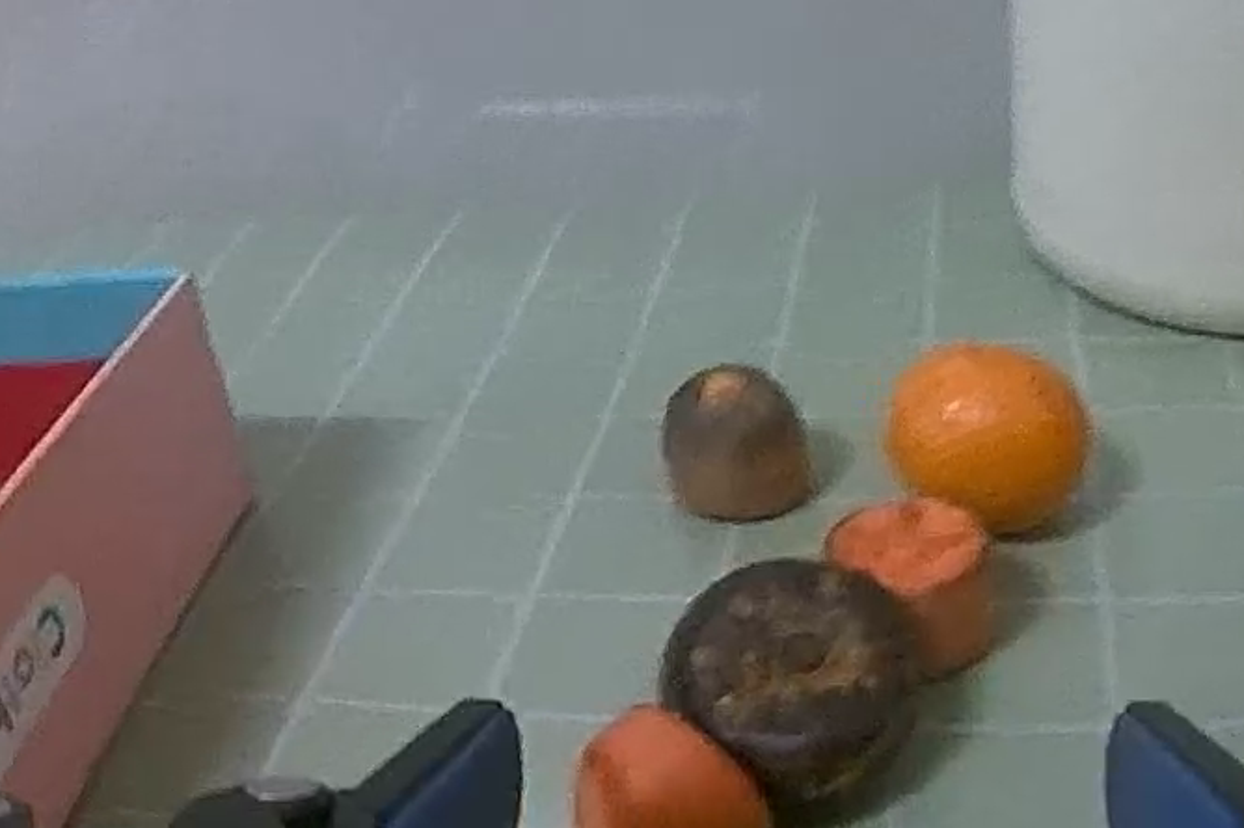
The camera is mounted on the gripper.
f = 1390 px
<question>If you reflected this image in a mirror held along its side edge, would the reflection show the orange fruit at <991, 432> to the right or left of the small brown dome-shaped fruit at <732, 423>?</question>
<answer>Left.</answer>
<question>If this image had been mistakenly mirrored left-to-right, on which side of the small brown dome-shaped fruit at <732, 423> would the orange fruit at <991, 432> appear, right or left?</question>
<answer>Left.</answer>
